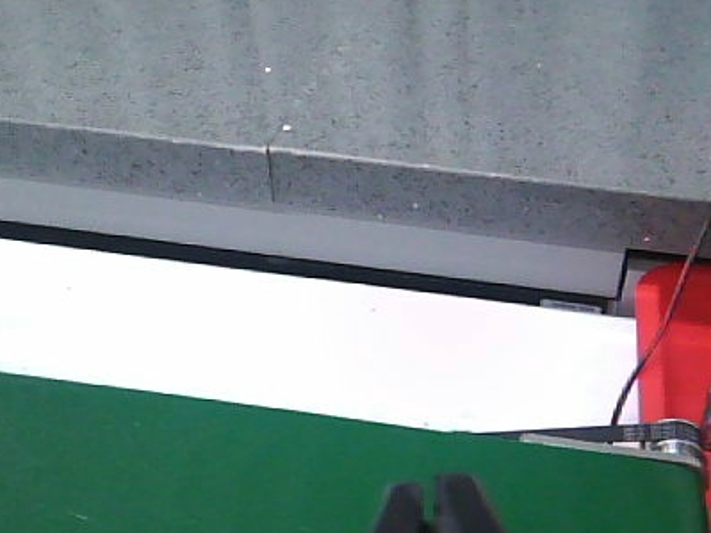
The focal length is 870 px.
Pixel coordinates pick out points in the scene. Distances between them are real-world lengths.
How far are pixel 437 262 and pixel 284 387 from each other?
0.438 ft

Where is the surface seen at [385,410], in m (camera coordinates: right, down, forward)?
(0.017, 0.080, 0.482)

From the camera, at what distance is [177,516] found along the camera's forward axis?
346 mm

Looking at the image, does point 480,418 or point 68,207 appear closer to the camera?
point 480,418

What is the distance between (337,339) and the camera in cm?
53.3

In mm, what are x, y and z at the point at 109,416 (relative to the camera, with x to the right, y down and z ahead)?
(-107, 66, 391)

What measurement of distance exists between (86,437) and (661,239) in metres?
0.32

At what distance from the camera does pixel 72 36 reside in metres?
0.67

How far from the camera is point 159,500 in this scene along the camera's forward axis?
0.35 m

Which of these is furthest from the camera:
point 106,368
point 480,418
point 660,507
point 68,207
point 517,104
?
point 68,207

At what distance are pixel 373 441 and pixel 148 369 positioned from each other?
193 millimetres

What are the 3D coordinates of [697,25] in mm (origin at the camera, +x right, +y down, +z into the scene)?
(268, -189, 678)

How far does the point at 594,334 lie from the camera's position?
0.53 meters

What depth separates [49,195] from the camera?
608mm

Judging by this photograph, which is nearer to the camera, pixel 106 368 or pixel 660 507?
pixel 660 507

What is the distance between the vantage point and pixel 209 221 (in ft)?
1.93

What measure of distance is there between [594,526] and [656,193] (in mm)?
219

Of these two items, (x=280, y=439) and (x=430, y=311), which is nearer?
(x=280, y=439)

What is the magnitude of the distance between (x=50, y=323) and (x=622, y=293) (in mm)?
355

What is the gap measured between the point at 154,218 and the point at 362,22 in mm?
228

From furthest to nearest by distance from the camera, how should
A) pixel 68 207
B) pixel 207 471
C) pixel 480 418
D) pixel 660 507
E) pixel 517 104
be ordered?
pixel 68 207 → pixel 517 104 → pixel 480 418 → pixel 207 471 → pixel 660 507

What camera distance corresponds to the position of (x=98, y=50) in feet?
2.11

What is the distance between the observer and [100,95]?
58.8 cm
